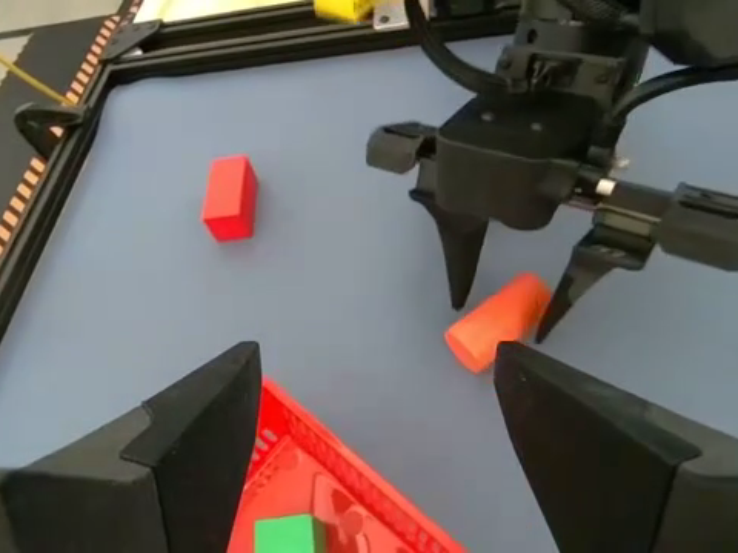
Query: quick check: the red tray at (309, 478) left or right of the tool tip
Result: Left for the red tray at (309, 478).
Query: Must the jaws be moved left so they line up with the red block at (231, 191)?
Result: yes
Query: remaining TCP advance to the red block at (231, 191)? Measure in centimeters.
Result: That'd be 27 cm.
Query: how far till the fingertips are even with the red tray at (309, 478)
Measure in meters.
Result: 0.13 m along the approach axis.
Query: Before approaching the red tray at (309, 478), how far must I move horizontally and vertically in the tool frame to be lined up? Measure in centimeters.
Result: Move the gripper 2 cm to the left and 14 cm down.
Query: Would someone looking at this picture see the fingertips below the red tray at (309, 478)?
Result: No.
